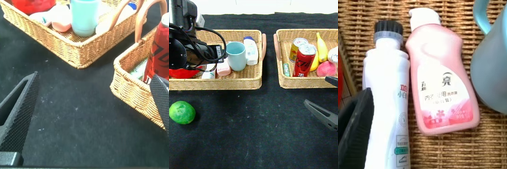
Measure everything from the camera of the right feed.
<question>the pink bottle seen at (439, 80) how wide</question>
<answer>Something like 1.8 inches.</answer>
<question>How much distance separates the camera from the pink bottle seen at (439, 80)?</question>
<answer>That's 7.2 inches.</answer>
